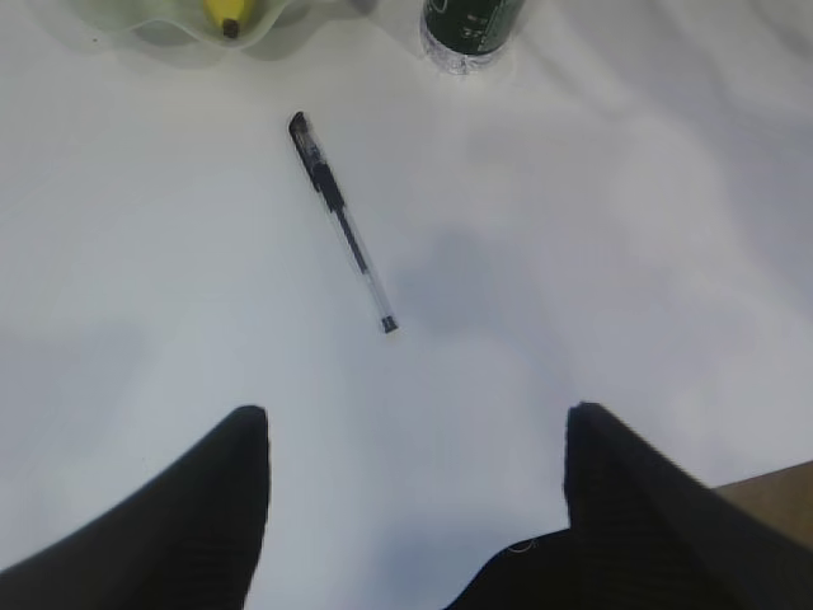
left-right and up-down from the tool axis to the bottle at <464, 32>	right by 0.030 m, up by 0.079 m
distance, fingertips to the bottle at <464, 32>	0.321 m
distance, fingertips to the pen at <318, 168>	0.293 m
